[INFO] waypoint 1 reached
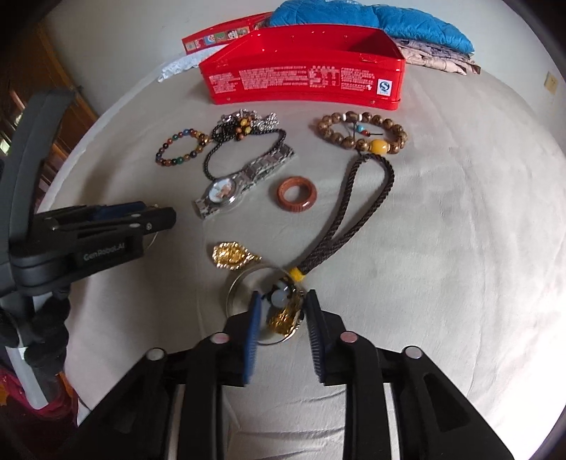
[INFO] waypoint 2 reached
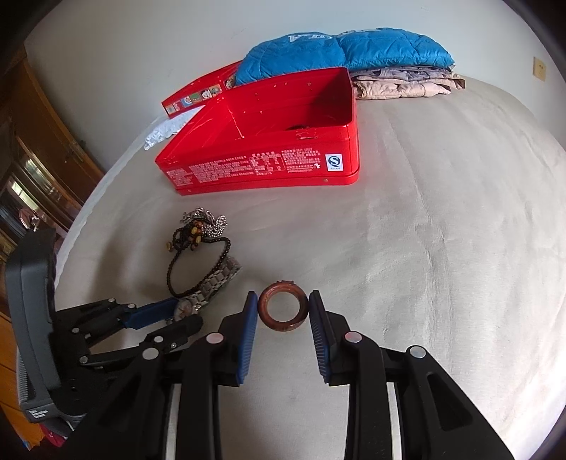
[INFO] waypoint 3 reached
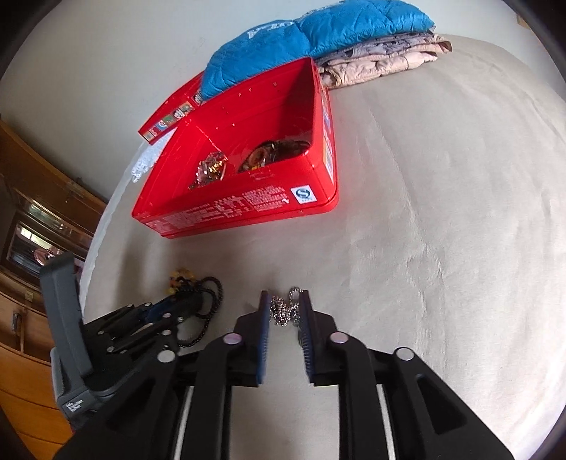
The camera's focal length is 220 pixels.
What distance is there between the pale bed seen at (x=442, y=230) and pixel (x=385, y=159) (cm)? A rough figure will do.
9 cm
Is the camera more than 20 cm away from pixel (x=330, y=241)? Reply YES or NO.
NO
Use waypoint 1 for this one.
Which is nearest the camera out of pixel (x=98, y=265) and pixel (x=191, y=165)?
pixel (x=98, y=265)
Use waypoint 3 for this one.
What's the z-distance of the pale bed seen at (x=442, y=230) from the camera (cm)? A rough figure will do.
13 cm
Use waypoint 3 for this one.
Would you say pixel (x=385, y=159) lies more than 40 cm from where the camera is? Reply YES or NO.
NO
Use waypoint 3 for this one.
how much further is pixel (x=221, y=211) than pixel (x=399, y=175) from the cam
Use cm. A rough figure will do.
3 cm
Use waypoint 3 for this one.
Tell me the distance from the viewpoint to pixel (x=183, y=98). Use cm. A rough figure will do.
40 cm
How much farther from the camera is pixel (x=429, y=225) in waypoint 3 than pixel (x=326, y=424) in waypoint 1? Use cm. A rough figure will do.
5 cm
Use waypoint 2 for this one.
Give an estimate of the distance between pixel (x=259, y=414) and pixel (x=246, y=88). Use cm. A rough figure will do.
47 cm
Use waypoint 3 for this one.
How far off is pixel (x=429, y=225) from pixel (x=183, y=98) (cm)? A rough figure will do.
54 cm
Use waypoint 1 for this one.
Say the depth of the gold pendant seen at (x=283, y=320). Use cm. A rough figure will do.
12 cm
